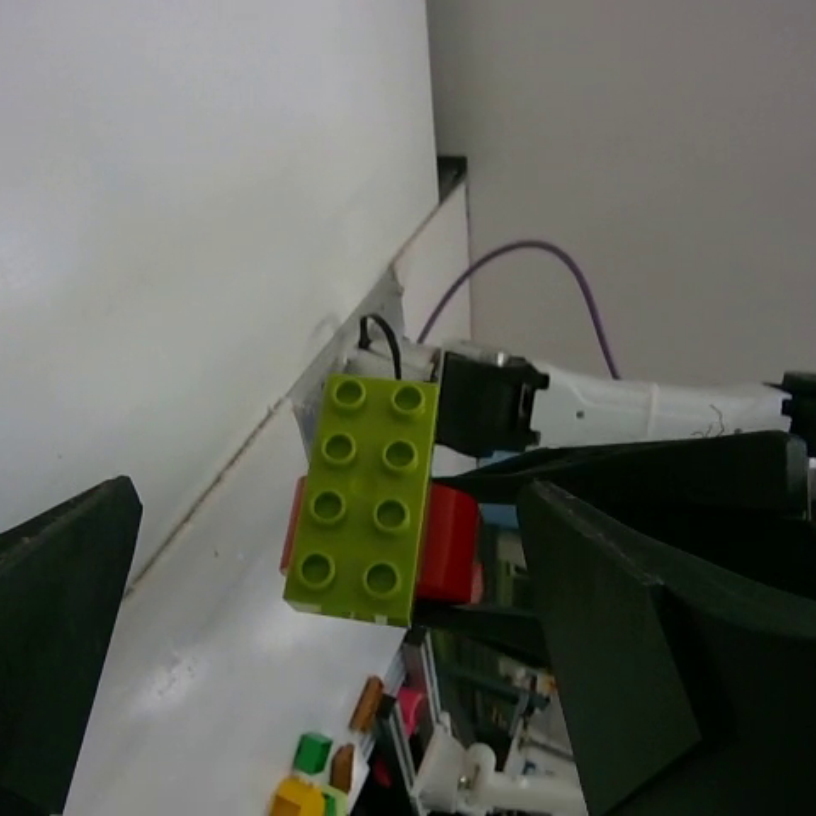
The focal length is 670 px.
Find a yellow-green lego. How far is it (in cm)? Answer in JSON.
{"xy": [354, 561], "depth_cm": 17.2}
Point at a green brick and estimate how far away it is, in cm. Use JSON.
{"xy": [311, 752], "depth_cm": 65.1}
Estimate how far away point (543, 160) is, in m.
0.715
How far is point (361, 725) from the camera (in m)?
0.787
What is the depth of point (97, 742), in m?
0.392
